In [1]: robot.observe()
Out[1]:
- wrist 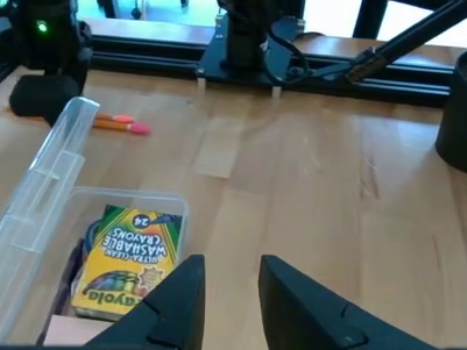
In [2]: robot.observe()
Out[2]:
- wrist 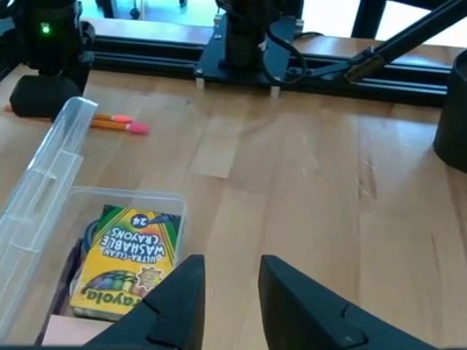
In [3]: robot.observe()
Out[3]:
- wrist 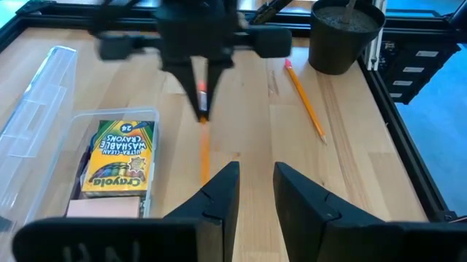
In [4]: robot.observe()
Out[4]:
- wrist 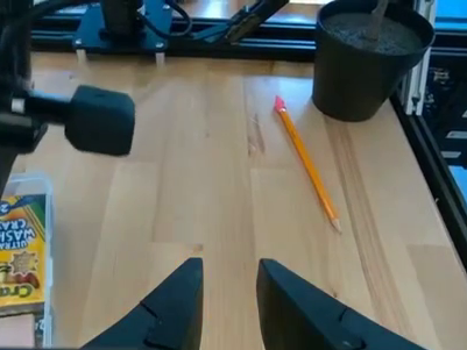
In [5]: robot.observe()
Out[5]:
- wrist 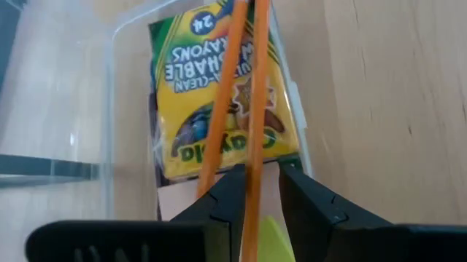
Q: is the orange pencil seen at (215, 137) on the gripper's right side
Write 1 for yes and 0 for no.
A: 0
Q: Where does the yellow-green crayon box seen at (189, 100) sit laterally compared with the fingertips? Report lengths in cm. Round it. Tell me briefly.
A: Looks like 4 cm to the left.
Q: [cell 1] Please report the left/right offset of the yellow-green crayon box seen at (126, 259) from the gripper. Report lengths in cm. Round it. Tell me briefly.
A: Just about 7 cm to the left.
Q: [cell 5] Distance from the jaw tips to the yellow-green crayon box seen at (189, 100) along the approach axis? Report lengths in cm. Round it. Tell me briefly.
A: Approximately 3 cm.
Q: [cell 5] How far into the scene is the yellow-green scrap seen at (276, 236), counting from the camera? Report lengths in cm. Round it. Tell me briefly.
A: 11 cm or so.
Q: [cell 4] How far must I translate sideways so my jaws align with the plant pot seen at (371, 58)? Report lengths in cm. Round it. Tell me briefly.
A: About 16 cm to the right.
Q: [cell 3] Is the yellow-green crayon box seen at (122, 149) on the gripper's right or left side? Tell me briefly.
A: Looks like left.
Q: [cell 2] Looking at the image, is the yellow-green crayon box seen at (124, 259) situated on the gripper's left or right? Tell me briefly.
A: I'd say left.
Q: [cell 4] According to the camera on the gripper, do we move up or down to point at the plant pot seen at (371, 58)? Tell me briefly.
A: Up from the camera's view.
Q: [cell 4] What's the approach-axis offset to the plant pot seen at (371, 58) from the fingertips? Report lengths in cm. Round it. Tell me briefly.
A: Estimated 30 cm.
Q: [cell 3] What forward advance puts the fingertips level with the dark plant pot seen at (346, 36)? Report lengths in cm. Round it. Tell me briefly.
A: About 30 cm along the axis.
